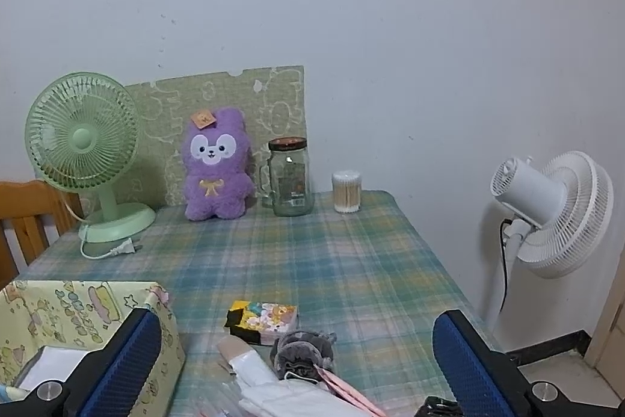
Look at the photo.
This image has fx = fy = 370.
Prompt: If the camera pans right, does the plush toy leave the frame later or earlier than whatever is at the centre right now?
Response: earlier

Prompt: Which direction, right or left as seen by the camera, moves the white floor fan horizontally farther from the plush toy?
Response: right

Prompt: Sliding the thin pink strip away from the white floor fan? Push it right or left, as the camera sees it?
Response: left

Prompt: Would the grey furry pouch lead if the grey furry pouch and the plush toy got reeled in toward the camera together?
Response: yes

